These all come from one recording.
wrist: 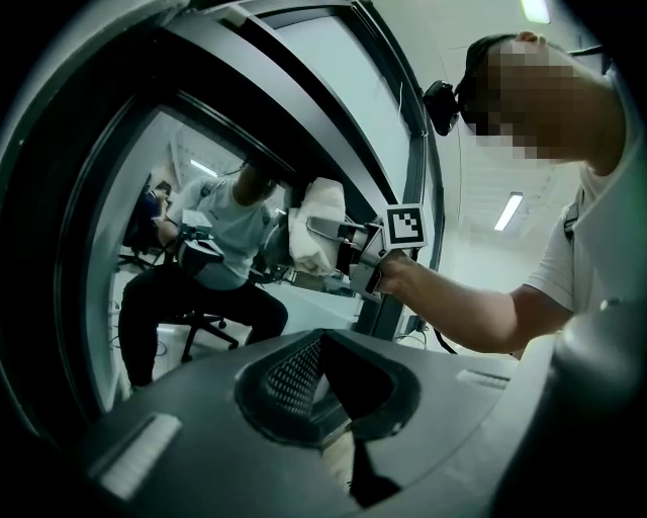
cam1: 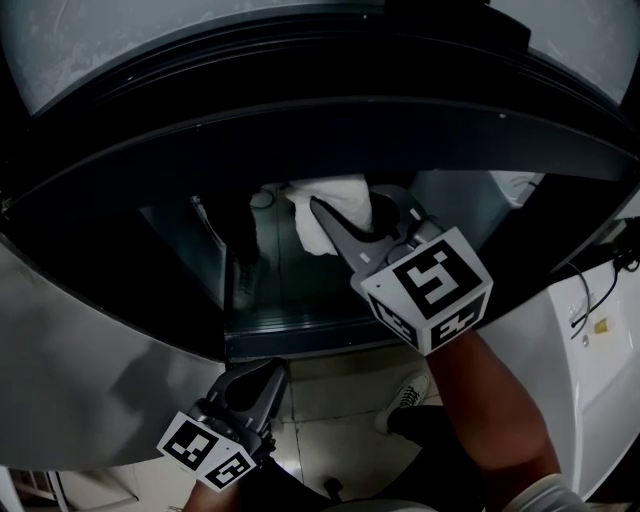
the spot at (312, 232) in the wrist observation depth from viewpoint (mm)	257
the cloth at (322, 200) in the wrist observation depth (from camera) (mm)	259
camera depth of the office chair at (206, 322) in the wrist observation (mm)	840
